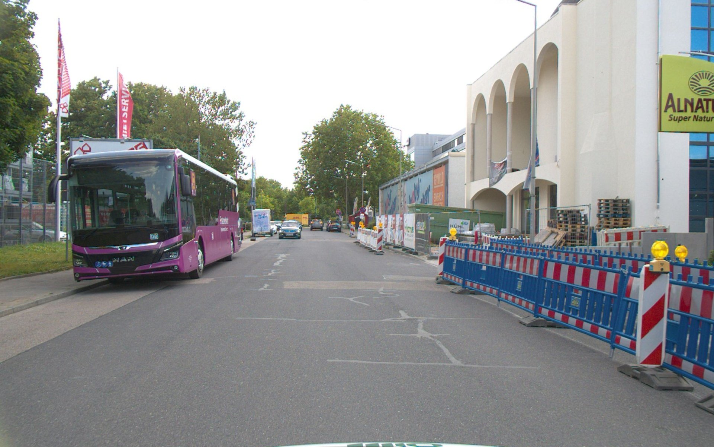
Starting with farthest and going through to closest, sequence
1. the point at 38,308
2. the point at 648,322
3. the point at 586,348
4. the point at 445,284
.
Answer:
the point at 445,284, the point at 38,308, the point at 586,348, the point at 648,322

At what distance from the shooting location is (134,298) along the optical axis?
12128mm

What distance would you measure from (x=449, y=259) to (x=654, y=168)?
43.0 feet

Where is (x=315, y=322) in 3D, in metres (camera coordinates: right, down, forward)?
(-0.70, 1.45, 8.90)

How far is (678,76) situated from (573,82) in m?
16.3

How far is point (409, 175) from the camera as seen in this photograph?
247 feet

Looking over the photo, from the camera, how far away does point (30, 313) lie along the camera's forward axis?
34.9ft

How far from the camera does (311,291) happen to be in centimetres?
1269

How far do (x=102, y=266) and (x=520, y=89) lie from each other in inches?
1485

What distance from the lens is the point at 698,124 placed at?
14.0 m

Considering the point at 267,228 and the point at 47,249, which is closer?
the point at 47,249

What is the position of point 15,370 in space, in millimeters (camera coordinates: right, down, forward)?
(-3627, 1490, 6262)

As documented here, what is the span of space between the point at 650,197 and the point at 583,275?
17934mm

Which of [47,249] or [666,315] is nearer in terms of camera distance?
[666,315]

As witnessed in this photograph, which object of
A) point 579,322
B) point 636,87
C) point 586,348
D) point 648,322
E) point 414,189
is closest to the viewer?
point 648,322

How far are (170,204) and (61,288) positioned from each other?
324 centimetres

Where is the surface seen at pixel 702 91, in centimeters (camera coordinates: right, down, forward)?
(795, -286, 1404)

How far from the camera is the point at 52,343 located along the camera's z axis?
25.1ft

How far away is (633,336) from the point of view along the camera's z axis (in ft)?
22.9

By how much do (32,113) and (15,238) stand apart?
1372 cm

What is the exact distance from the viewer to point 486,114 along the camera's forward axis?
154 feet

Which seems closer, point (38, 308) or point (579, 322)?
point (579, 322)

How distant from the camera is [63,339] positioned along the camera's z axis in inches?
308
